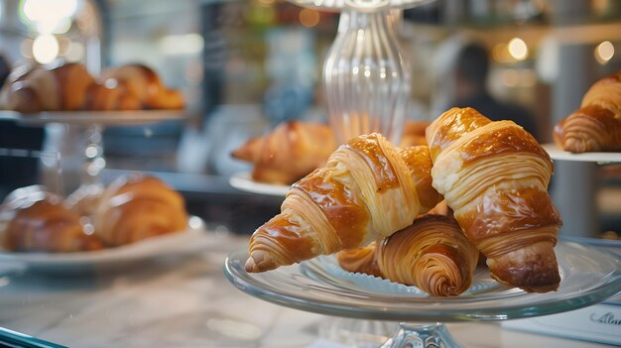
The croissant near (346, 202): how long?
The longest measurement of the croissant near (346, 202) is around 14.1 centimetres.
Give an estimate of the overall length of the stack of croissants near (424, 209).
The real-world length of the stack of croissants near (424, 209) comes to approximately 19.7 centimetres.
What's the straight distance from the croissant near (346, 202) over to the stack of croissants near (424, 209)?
The croissant near (346, 202) and the stack of croissants near (424, 209) are 5.7 centimetres apart.
